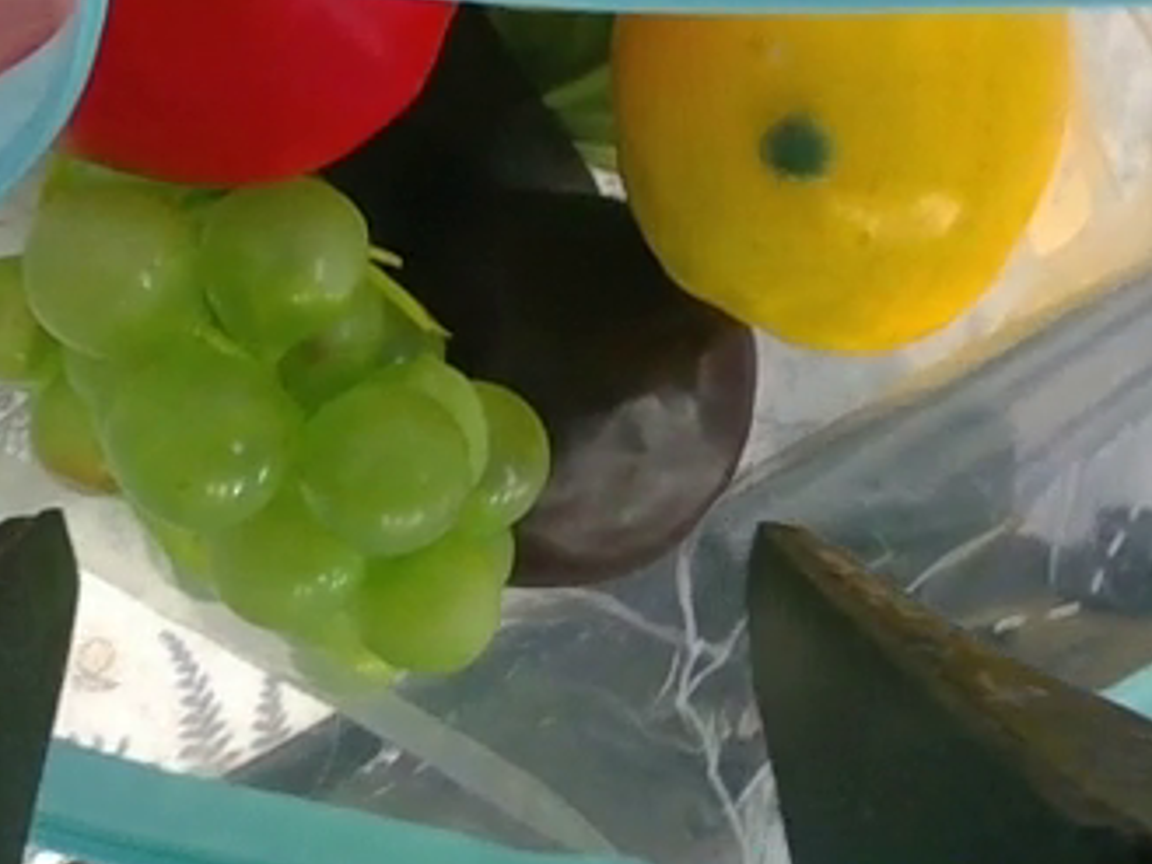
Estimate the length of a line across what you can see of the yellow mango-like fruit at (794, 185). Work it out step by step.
True span ≈ 4.6 cm
Edges: (628, 185), (1052, 185)
Apparent span = 1052 − 628 = 424 px
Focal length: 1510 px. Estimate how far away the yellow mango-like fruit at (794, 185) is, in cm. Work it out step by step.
Distance from the camera = focal length × true span / apparent span = 1510 × 4.6 / 424 = 16.4 cm
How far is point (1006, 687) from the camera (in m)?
0.099
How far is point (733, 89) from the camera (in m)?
0.157
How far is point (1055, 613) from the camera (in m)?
0.429
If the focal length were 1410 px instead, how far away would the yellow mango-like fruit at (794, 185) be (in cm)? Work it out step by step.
Distance from the camera = focal length × true span / apparent span = 1410 × 4.6 / 424 = 15.3 cm
